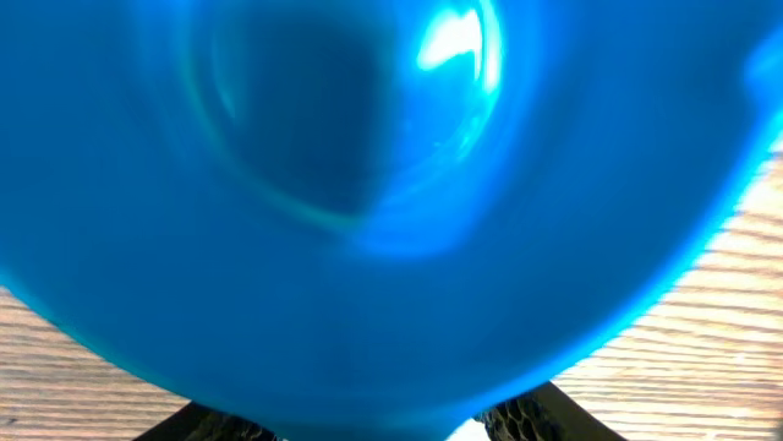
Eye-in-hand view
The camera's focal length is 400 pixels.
### What's the fingertip-to-target distance if the target is the blue scoop? Answer in cm.
4

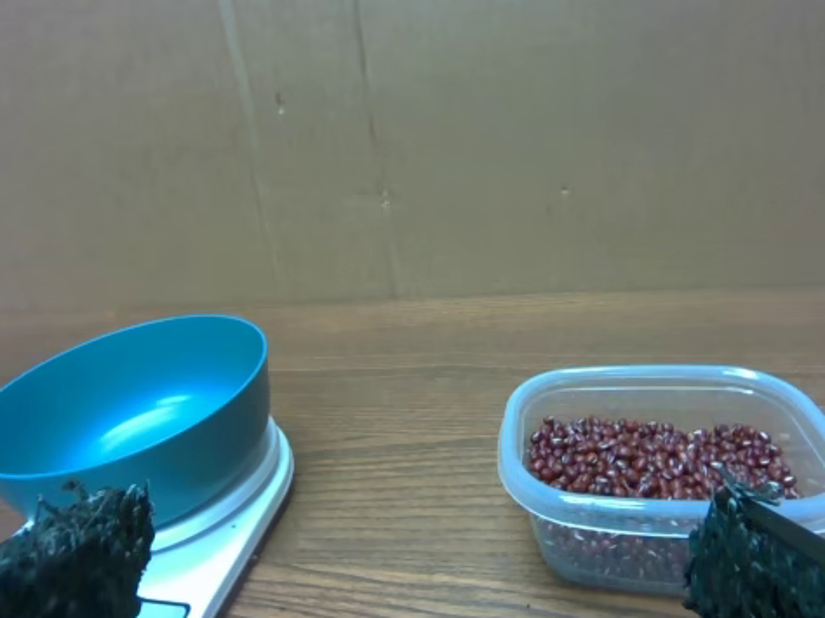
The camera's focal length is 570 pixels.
### What's the fingertip-to-target distance if the target is the blue bowl at x=140, y=409? Answer in cm.
37

